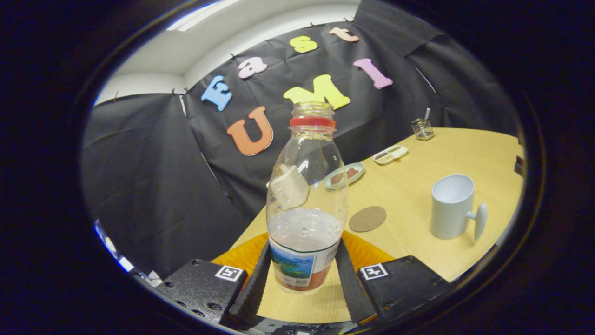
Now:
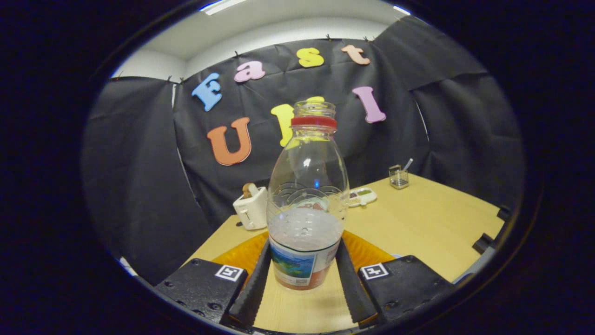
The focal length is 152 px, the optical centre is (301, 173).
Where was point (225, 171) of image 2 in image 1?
[252, 162]
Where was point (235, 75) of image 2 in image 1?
[239, 73]
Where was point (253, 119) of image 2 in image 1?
[268, 107]
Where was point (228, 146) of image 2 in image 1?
[250, 136]
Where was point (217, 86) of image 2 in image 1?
[225, 86]
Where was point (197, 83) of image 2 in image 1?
[204, 88]
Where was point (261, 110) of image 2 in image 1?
[274, 96]
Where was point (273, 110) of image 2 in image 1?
[286, 95]
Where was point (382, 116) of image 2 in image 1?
[388, 81]
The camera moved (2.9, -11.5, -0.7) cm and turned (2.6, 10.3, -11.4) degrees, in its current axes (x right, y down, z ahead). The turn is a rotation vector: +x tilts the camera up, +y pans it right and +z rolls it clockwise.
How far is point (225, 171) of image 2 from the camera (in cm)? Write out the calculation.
Same point in image 1: (252, 162)
Lens distortion: too large to triangulate
Estimated depth ≈ 88.3 cm
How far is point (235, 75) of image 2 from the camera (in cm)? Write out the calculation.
Same point in image 1: (239, 73)
Lens distortion: too large to triangulate
Estimated depth ≈ 85.5 cm
